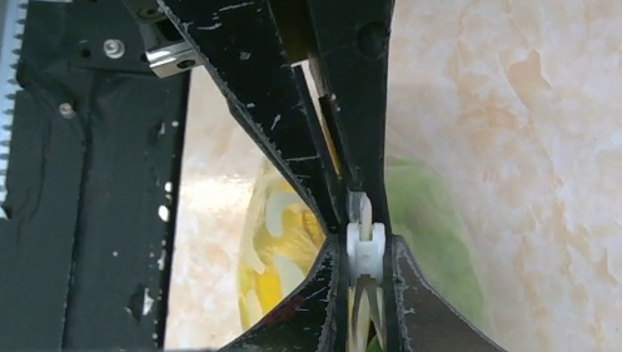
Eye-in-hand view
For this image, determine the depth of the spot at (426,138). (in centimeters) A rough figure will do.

38 centimeters

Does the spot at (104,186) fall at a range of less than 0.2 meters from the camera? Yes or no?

no

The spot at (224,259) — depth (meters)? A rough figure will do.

0.39 meters

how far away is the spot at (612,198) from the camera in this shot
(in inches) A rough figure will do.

14 inches

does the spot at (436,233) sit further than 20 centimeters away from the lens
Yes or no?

yes

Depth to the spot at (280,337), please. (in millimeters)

82 millimeters

